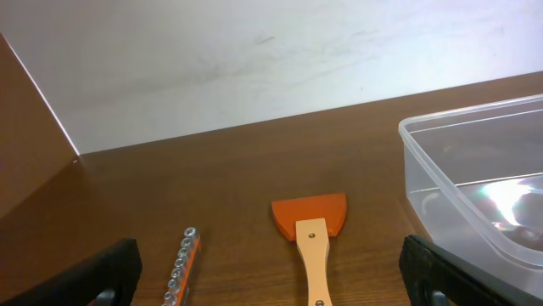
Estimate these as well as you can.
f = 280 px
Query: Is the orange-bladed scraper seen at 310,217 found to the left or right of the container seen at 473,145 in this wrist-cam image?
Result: Left
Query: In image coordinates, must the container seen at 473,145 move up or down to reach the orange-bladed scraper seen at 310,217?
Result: Down
